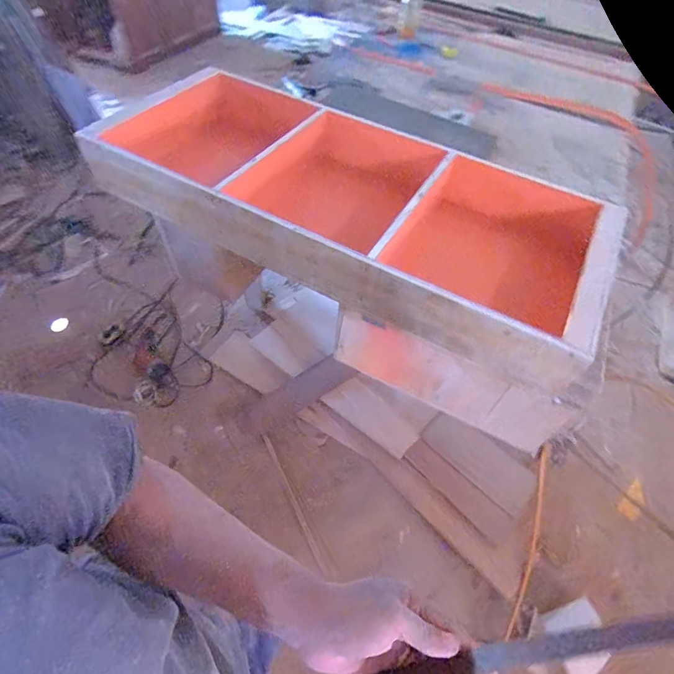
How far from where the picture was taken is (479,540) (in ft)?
4.596

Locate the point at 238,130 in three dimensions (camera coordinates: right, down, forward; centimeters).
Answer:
(-30.9, -64.6, 124.0)

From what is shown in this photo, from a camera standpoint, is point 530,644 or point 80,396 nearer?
point 530,644

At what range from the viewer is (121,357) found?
5.908 feet

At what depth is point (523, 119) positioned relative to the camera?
1.395 m

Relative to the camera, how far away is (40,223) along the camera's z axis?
2125mm

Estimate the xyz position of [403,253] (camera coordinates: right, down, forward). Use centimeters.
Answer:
(15.1, -18.9, 89.8)

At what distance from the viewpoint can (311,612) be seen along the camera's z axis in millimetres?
335

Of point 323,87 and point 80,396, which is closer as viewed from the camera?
point 323,87

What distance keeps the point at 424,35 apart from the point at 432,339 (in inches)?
71.74

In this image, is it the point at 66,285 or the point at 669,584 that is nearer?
the point at 669,584

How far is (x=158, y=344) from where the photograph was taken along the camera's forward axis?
179.7 cm

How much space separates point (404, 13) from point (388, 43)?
0.131 metres

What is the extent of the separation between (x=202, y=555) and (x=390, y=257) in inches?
27.55

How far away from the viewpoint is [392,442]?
1.538 metres

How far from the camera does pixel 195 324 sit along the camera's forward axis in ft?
6.320

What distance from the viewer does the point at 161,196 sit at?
0.906m

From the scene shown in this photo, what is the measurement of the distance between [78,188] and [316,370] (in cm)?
161.9

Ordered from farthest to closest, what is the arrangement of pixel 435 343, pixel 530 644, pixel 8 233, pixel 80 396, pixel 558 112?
pixel 8 233
pixel 80 396
pixel 558 112
pixel 530 644
pixel 435 343

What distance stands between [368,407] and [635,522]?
40.30 inches

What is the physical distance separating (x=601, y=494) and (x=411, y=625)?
150.7 centimetres

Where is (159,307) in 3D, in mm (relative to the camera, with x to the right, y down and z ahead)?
(-826, -137, 1846)

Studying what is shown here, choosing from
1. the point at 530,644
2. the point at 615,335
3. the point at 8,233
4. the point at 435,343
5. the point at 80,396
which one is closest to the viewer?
the point at 435,343
